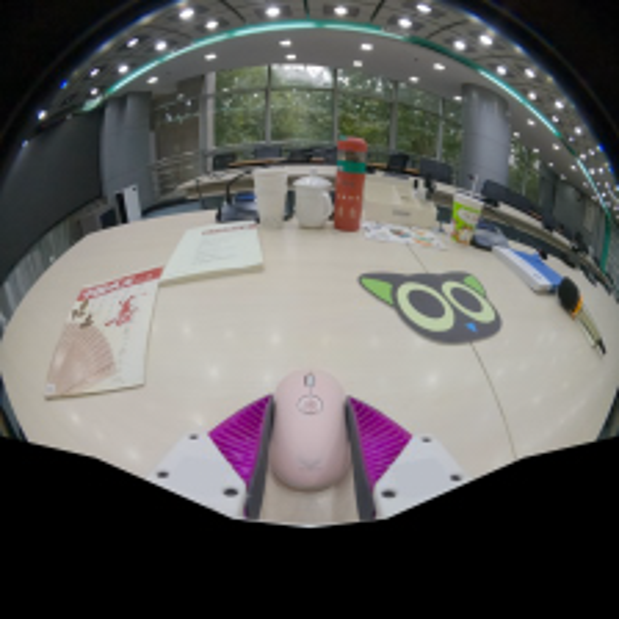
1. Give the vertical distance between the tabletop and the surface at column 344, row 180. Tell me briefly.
Its height is 12.0cm.
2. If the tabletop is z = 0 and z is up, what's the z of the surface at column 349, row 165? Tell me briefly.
Its height is 15.5cm.
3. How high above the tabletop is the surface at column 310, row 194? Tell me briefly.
It's 8.5cm up.
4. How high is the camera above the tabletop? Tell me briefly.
It's 19.1cm up.
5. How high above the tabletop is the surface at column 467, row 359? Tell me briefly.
It's 0.0cm up.
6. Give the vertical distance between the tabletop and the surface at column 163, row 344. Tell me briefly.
Its height is 0.0cm.
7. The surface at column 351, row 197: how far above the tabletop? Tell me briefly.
It's 8.3cm up.
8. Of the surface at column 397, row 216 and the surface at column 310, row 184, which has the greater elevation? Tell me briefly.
It's the surface at column 310, row 184.
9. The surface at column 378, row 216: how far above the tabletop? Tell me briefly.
It's 1.7cm up.
